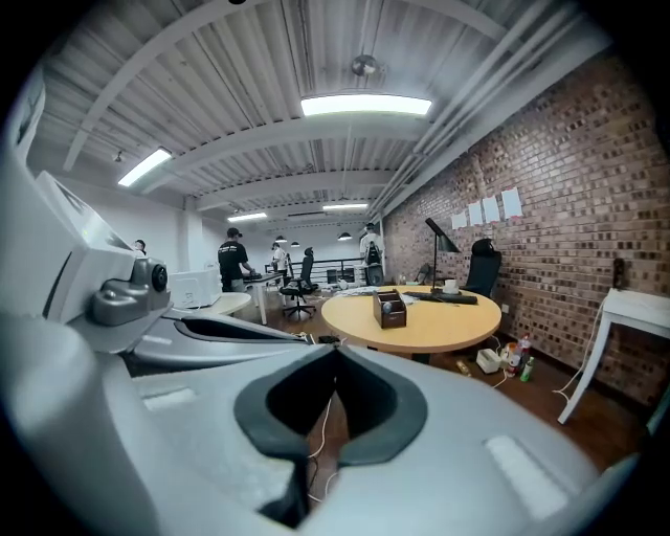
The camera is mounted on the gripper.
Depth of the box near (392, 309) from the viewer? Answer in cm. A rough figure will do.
62 cm or so.
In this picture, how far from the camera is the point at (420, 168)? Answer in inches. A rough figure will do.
Roughly 109 in.
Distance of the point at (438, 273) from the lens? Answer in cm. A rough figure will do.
About 266 cm from the camera.
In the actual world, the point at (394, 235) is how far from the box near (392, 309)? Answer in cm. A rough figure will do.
About 450 cm apart.
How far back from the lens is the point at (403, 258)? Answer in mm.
It's roughly 4132 mm from the lens.
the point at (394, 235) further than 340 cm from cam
yep
